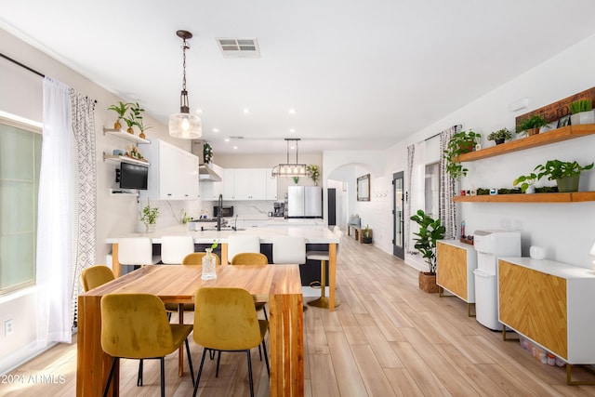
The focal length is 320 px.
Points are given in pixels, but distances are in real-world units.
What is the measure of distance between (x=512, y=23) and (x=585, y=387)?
113 inches

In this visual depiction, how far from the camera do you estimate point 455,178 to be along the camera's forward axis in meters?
4.64

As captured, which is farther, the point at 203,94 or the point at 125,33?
the point at 203,94

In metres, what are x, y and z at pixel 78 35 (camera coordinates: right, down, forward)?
(-1.85, -1.38, 2.70)

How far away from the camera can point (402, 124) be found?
5773mm

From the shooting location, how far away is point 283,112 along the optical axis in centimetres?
489

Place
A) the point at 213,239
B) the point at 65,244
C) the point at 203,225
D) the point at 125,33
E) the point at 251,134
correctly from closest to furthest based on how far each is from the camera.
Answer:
the point at 125,33 < the point at 65,244 < the point at 213,239 < the point at 203,225 < the point at 251,134

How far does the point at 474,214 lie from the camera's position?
443 cm

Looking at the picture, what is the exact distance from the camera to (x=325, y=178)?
330 inches

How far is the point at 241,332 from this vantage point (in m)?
2.03

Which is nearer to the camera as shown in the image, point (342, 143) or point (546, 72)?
point (546, 72)

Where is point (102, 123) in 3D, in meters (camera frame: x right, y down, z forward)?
(-2.41, -0.93, 3.96)

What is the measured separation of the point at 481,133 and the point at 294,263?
3054 millimetres

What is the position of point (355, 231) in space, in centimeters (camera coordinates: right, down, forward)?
(192, 111, 1055)

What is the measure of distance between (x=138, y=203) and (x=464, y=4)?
462cm

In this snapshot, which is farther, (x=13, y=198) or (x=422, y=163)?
(x=422, y=163)

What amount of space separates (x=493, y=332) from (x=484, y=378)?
3.55ft

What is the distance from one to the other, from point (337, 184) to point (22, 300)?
13216 millimetres

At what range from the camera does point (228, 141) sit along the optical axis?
7289mm

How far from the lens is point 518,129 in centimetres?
325

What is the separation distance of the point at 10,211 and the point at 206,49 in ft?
7.54

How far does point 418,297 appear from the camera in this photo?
457cm

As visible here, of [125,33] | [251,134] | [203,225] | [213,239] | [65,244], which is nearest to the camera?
[125,33]
